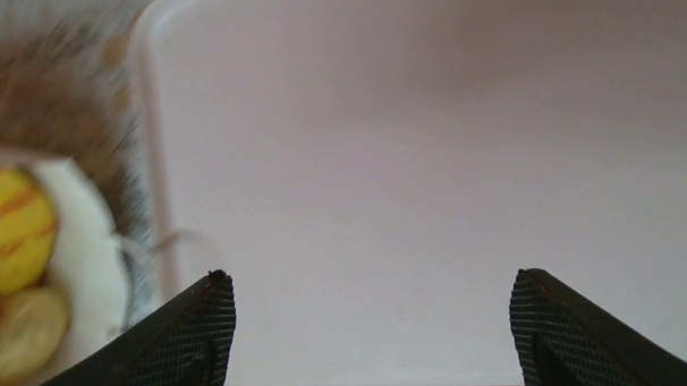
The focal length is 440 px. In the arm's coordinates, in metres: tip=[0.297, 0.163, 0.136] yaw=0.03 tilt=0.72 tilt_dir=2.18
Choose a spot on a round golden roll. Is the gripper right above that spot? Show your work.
Round golden roll: at (34, 315)
Where the gripper would land: (487, 239)
Error right in the image ≈ -0.338 m
Error up in the image ≈ -0.065 m
Image right, in the arm's axes = (cos(yaw), sin(yaw)) = (cos(0.03), sin(0.03)) = (1.000, 0.030)
Image up, in the arm's axes = (-sin(yaw), cos(yaw)) = (-0.030, 1.000)
Move = error right × image right + error up × image up = -0.338 × (1.000, 0.030) + (-0.065) × (-0.030, 1.000) = (-0.336, -0.075) m
Goal = tip + move = (0.297, 0.163) + (-0.336, -0.075) = (-0.039, 0.088) m
Length of the move = √((-0.336)² + (-0.075)²) = 0.344 m
Lined up (within 0.02 m)? 0.344 ≥ 0.02, so no
